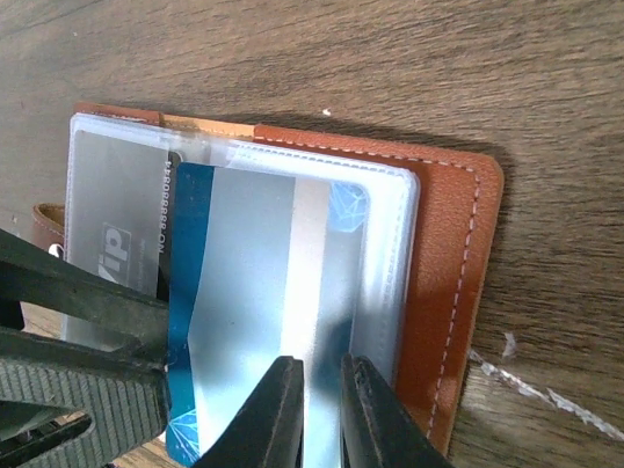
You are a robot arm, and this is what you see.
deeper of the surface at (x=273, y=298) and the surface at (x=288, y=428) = the surface at (x=273, y=298)
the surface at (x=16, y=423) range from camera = 125 millimetres
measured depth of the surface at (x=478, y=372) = 88 millimetres
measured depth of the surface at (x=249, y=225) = 107 millimetres
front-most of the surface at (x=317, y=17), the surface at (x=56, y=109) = the surface at (x=317, y=17)
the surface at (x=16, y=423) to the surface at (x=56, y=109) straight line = 127 millimetres
